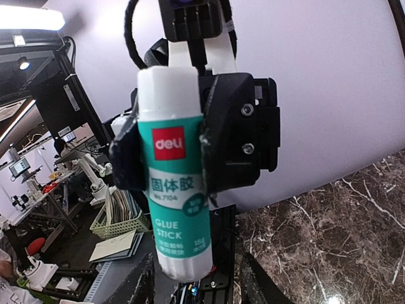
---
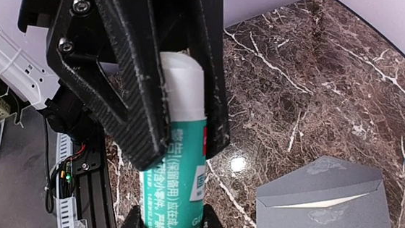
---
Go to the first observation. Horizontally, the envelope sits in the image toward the left.
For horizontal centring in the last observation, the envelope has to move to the left.
